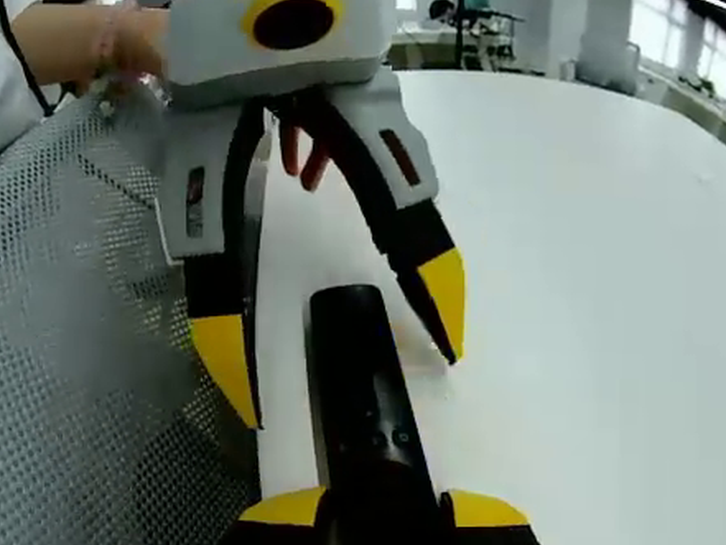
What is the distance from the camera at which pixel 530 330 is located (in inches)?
6.62

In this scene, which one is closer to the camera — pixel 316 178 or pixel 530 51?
pixel 316 178

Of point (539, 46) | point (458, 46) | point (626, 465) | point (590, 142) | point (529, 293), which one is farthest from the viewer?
point (539, 46)

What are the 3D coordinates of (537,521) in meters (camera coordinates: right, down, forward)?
(0.070, 0.098, 0.100)

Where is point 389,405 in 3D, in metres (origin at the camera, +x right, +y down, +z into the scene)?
(0.011, 0.055, 0.135)

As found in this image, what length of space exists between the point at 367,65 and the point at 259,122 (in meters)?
0.052

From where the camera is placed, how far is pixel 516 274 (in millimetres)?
198

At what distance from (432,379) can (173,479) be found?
13.4 centimetres

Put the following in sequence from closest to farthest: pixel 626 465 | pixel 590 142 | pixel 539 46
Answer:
pixel 626 465
pixel 590 142
pixel 539 46

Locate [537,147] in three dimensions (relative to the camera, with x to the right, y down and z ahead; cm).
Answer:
(18.9, -14.6, 33.5)

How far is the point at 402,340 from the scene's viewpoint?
0.561 feet

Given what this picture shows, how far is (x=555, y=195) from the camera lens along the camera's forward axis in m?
0.262

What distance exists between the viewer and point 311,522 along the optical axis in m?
0.075

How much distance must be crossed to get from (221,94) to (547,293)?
194mm

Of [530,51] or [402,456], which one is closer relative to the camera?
[402,456]

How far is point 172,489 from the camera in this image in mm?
119

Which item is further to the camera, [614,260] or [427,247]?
[614,260]

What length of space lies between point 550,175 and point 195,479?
1.172ft

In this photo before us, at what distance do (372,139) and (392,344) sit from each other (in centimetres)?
9.3

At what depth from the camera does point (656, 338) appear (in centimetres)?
15.3

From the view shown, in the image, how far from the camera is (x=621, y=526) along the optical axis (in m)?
0.087

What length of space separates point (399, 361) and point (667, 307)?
0.625 ft

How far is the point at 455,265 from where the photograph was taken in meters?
0.141
